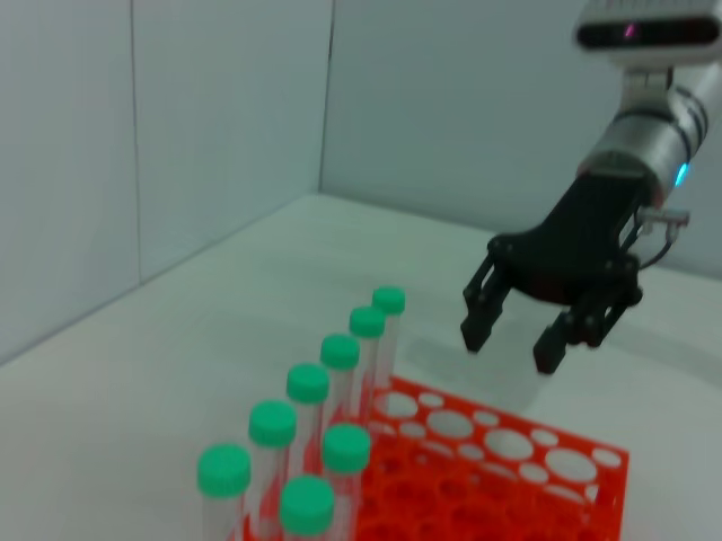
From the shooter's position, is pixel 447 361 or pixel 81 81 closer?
pixel 81 81

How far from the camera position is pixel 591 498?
1.231ft

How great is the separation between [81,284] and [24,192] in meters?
0.105

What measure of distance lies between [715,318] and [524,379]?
0.919 feet

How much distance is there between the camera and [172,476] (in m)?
0.428

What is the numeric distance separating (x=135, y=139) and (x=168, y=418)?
24.8 cm

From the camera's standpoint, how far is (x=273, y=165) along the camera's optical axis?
2.716 feet

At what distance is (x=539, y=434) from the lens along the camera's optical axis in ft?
1.507

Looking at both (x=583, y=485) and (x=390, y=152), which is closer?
(x=583, y=485)

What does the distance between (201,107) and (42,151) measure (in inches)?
7.72

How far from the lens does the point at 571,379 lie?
584 mm

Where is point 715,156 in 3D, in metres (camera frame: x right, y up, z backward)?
(0.407, 0.133, -0.781)

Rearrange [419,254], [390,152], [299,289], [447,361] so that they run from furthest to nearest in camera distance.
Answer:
1. [390,152]
2. [419,254]
3. [299,289]
4. [447,361]

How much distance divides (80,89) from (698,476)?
20.70 inches

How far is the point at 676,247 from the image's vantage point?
83.0cm

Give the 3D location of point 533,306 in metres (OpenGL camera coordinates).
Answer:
(0.183, -0.033, -0.704)

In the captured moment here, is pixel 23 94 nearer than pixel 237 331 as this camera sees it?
Yes

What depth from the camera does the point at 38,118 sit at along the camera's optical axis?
48.7 cm

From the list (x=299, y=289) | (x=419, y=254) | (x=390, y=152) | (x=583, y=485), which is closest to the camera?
(x=583, y=485)

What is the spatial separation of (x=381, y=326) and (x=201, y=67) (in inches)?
14.74

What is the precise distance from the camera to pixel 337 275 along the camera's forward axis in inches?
28.36

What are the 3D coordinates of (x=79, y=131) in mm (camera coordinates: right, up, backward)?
(-208, 109, -527)

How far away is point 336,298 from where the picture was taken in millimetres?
674
